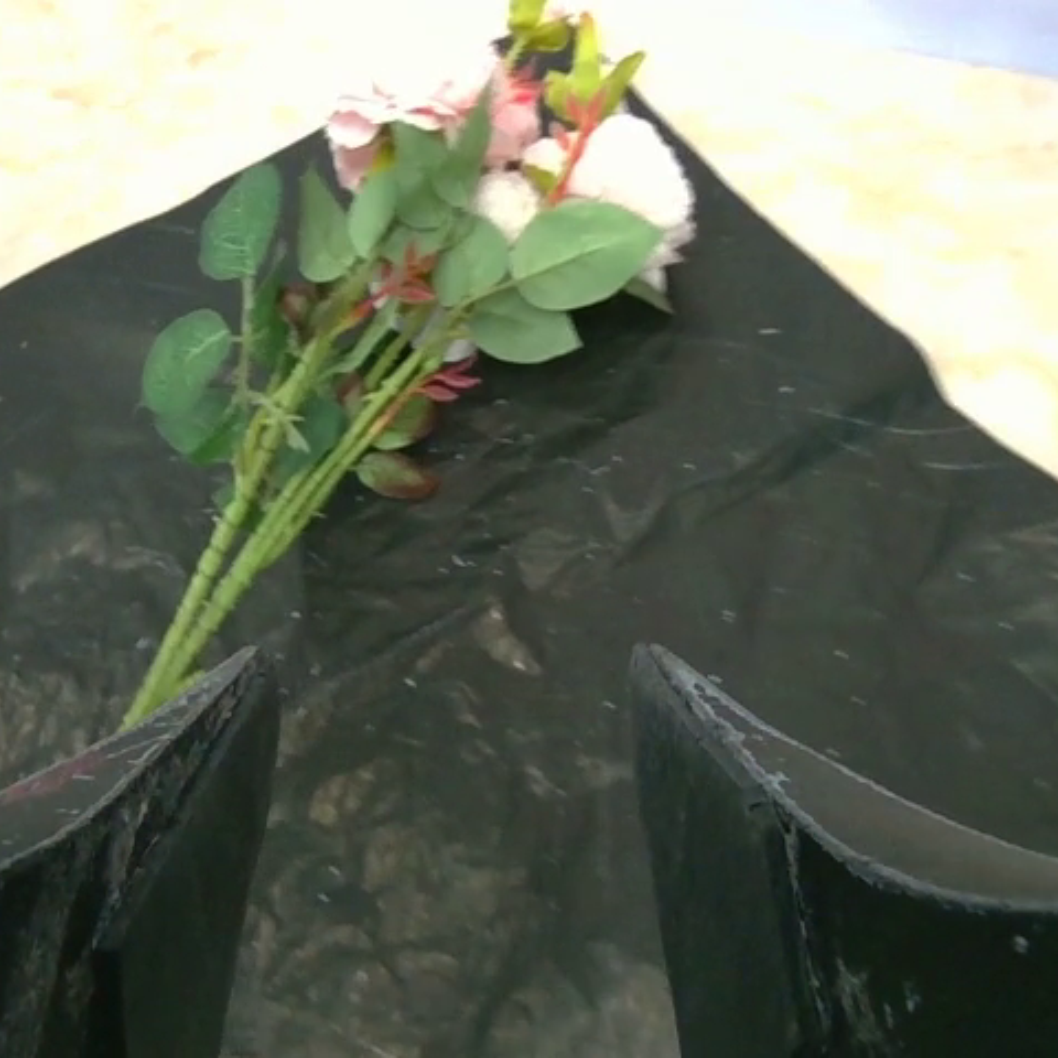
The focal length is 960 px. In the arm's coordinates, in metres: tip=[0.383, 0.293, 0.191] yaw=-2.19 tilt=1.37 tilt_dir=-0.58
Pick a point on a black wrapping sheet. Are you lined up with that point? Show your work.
Black wrapping sheet: pixel (728, 494)
Where the gripper would land if lowered straight down: (543, 862)
Error right in the picture ~ 0.072 m
Error up in the picture ~ 0.125 m
Picture right, in the arm's axes = (cos(yaw), sin(yaw)) = (cos(-2.19), sin(-2.19)) = (-0.580, -0.814)
Picture up, in the arm's axes = (-sin(yaw), cos(yaw)) = (0.814, -0.580)
Move = error right * picture right + error up * picture up = 0.072 * (-0.580, -0.814) + 0.125 * (0.814, -0.580) = (0.060, -0.131) m
Target = tip + move = (0.383, 0.293) + (0.060, -0.131) = (0.443, 0.162) m
Distance to move = sqrt(0.060**2 + (-0.131)**2) = 0.144 m
Lined up (within 0.02 m)? 0.144 >= 0.02, so no
